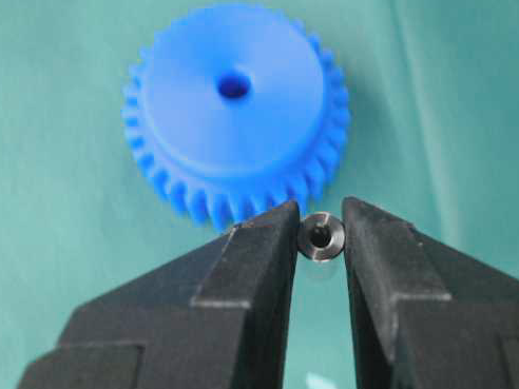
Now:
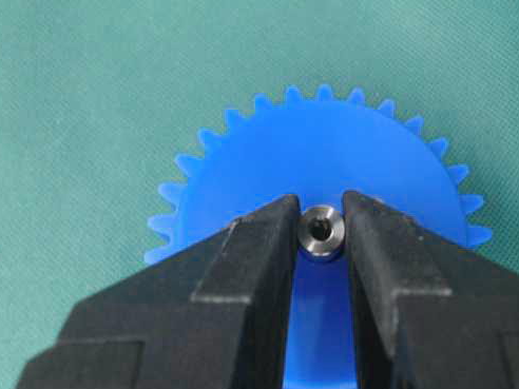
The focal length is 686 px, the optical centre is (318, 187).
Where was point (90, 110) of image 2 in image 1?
[79, 11]
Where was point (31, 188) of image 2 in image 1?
[40, 62]
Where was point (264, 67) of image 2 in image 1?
out of view
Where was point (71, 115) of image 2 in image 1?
[66, 15]
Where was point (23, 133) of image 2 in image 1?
[34, 27]
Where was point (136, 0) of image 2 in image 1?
out of view
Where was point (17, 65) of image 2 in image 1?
out of view
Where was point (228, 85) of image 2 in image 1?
out of view
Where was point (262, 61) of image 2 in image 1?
out of view
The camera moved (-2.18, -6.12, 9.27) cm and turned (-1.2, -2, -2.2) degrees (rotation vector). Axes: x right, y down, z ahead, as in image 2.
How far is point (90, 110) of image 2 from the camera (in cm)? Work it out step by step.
Same point in image 1: (79, 11)
Lens distortion: small
With the camera's turn undone = (79, 11) rotated by (1.2, 2, 2.2) degrees = (111, -11)
Parallax in y = -11 − 110 = -121 px
Pixels from centre = -11 − 187 = -198 px
Depth = (focal length × move down − pixels from centre × move ahead) ÷ parallax = (686 × (-6.12) − (-198) × 9.27) ÷ (-121) = (-4198.32 − (-1835.46)) ÷ (-121) = -2362.86 ÷ (-121) = 19.5 cm
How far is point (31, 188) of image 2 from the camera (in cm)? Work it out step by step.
Same point in image 1: (40, 62)
Lens distortion: small
With the camera's turn undone = (40, 62) rotated by (1.2, 2, 2.2) degrees = (72, 39)
Parallax in y = 39 − 188 = -149 px
Pixels from centre = 39 − 187 = -148 px
Depth = (focal length × move down − pixels from centre × move ahead) ÷ parallax = (686 × (-6.12) − (-148) × 9.27) ÷ (-149) = (-4198.32 − (-1371.96)) ÷ (-149) = -2826.36 ÷ (-149) = 19.0 cm
